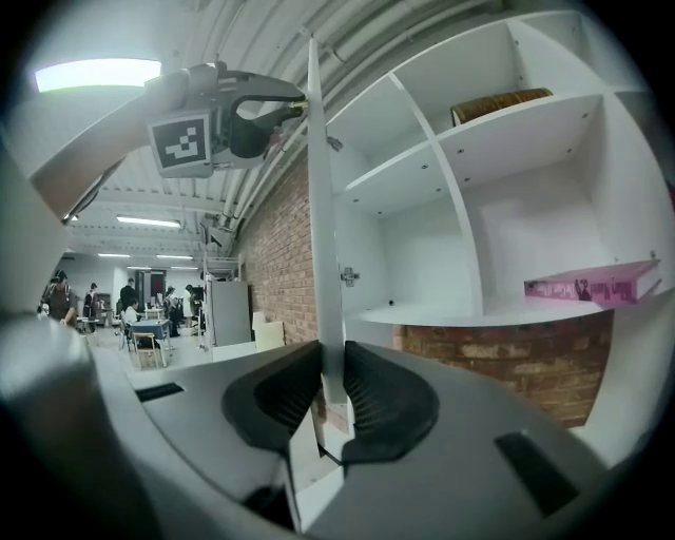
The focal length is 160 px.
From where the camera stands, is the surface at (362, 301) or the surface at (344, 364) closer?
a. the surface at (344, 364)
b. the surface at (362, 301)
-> a.
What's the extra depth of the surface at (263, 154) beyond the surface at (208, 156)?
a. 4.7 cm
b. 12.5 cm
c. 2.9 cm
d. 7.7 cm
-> a.
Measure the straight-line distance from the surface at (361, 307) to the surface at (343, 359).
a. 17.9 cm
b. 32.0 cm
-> b.
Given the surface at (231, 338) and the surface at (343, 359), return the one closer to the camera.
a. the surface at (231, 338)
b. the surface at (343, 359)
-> b.
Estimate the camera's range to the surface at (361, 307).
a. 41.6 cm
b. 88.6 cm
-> a.
